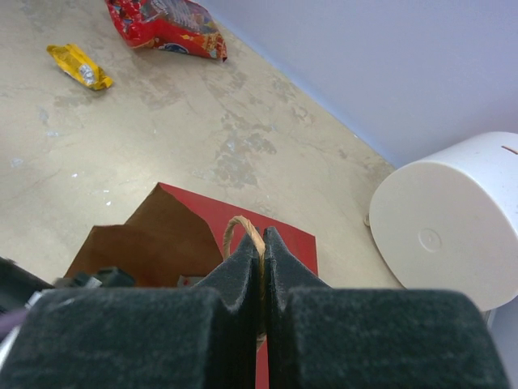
how long is the thing, the yellow wrapper
Round it.
Around 11 cm
what is distance between the yellow wrapper at (x=74, y=62) and the red candy bag at (x=176, y=26)
Round it.
Around 19 cm
How wide must the gripper open to fit around the yellow wrapper? Round it.
Around 4 cm
Find the distance between the yellow wrapper and the camera. Round it.
Around 55 cm
